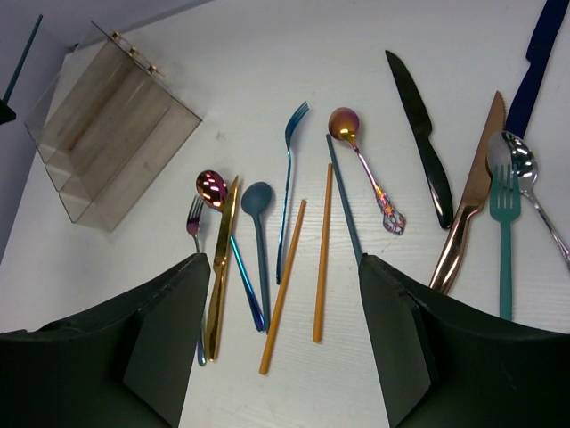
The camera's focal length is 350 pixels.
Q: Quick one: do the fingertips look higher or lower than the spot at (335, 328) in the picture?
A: higher
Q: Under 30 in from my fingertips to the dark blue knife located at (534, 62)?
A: yes
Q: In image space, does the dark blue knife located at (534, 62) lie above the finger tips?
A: yes
